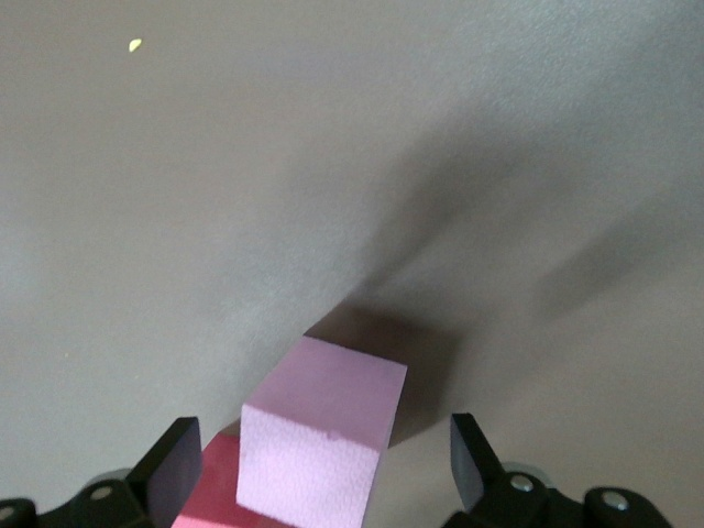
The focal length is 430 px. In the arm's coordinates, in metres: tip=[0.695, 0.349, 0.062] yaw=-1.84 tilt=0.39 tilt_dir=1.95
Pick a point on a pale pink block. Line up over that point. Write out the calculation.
Pale pink block: at (319, 415)
Spot straight below the gripper: (370, 340)
Error right in the picture: about -0.007 m
Error up in the picture: about -0.007 m
Picture right, in the arm's axes = (cos(yaw), sin(yaw)) = (cos(-1.84), sin(-1.84)) = (-0.266, -0.964)
Picture up, in the arm's axes = (-sin(yaw), cos(yaw)) = (0.964, -0.266)
Move = error right * picture right + error up * picture up = -0.007 * (-0.266, -0.964) + (-0.007) * (0.964, -0.266) = (-0.005, 0.009) m
Target = tip + move = (0.695, 0.349) + (-0.005, 0.009) = (0.690, 0.358) m
Distance to move = sqrt((-0.005)^2 + 0.009^2) = 0.010 m
Lined up to begin with (within 0.02 m)? 0.010 < 0.02, so yes
